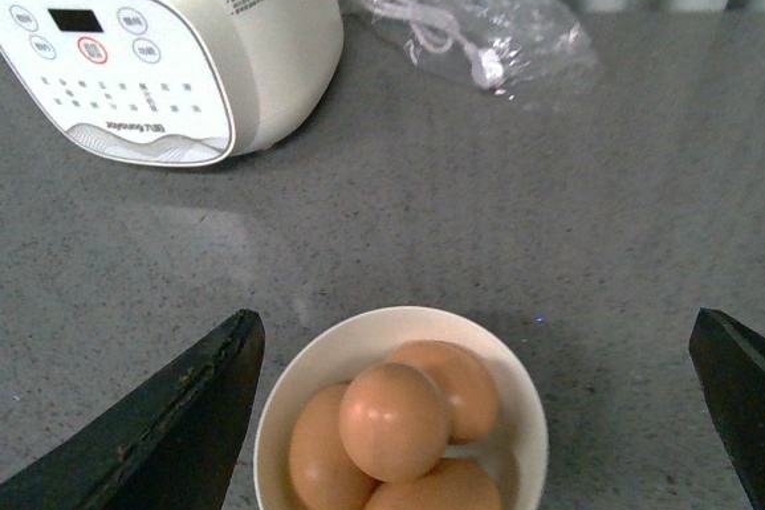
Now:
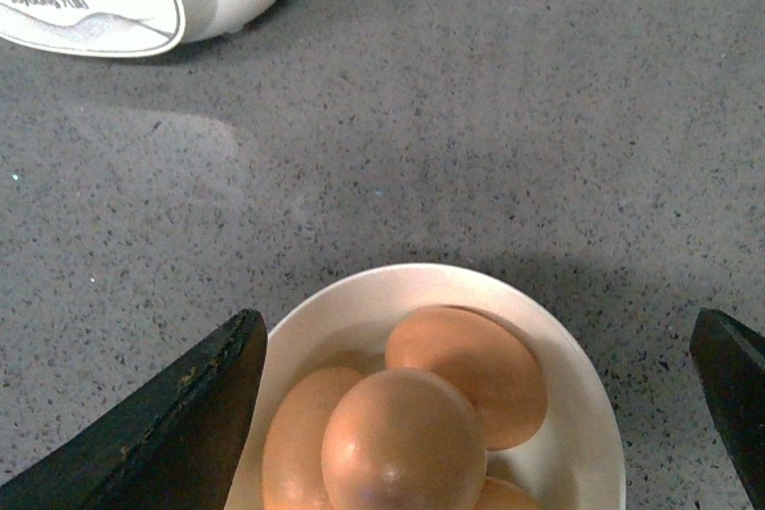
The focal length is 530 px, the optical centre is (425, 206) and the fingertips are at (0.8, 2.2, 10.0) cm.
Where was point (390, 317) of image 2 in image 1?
[384, 349]
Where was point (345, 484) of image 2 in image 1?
[356, 432]
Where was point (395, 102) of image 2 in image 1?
[390, 201]
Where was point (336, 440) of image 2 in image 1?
[350, 405]
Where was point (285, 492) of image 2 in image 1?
[308, 474]
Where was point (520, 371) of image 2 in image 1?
[479, 383]
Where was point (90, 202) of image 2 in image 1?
[149, 275]
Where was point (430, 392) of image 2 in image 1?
[415, 373]
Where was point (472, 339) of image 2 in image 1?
[444, 359]
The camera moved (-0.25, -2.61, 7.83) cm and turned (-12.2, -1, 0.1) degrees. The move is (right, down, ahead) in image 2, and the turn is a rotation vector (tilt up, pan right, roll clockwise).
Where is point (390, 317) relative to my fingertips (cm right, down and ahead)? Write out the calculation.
Same point in image 1: (384, 349)
Lens distortion: small
With the camera's turn undone = (384, 349) rotated by (12.2, 1, -0.1) degrees = (395, 233)
Shift in y = 233 - 317 = -84 px
Pixels from centre = 233 - 206 = 27 px
Depth = (focal length * move down - pixels from centre * move ahead) / shift = (530 * (-2.61) - 27 * 7.83) / (-84) = (-1383.3 - 211.41) / (-84) = -1594.71 / (-84) = 19.0 cm
Right of the camera = (x - centre x) * depth / focal length = (390 - 425) * 19.0 / 530 = -1.3 cm
Down from the camera = (y - centre y) * depth / focal length = (317 - 206) * 19.0 / 530 = 4.0 cm
Offset = (right, down, depth) - fingertips = (-1.3, 4.0, 19.0) - (0.8, 2.2, 10.0) = (-2.1, 1.8, 9.0) cm
Is that point where the fingertips would close? no
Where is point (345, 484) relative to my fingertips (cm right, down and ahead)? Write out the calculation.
Same point in image 1: (356, 432)
Lens distortion: small
With the camera's turn undone = (356, 432) rotated by (12.2, 1, -0.1) degrees = (370, 308)
Shift in y = 308 - 484 = -176 px
Pixels from centre = 308 - 206 = 102 px
Depth = (focal length * move down - pixels from centre * move ahead) / shift = (530 * (-2.61) - 102 * 7.83) / (-176) = (-1383.3 - 798.66) / (-176) = -2181.96 / (-176) = 12.4 cm
Right of the camera = (x - centre x) * depth / focal length = (345 - 425) * 12.4 / 530 = -1.9 cm
Down from the camera = (y - centre y) * depth / focal length = (484 - 206) * 12.4 / 530 = 6.5 cm
Offset = (right, down, depth) - fingertips = (-1.9, 6.5, 12.4) - (0.8, 2.2, 10.0) = (-2.7, 4.3, 2.4) cm
Is that point where the fingertips would close? no
